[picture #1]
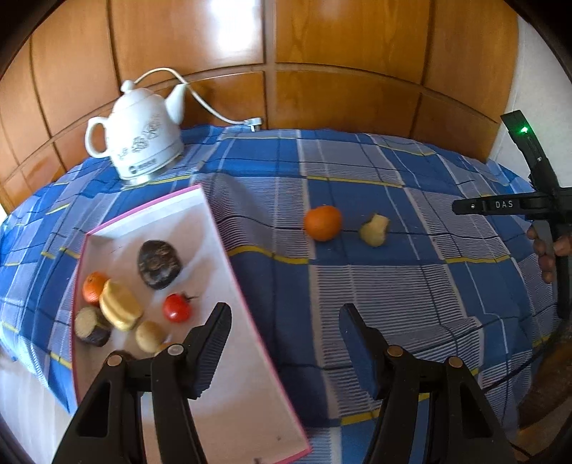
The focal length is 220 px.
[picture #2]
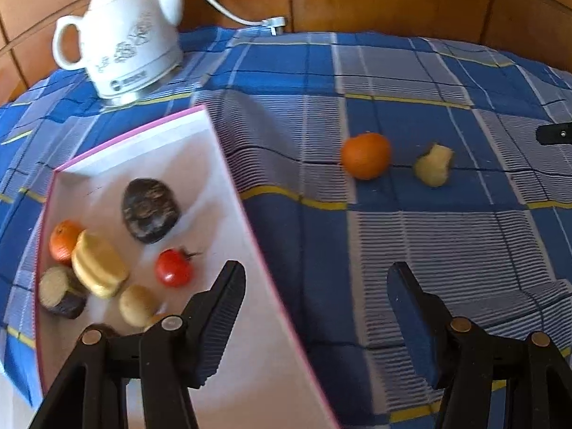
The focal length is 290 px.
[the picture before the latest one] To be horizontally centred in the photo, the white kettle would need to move right.
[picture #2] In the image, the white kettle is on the left.
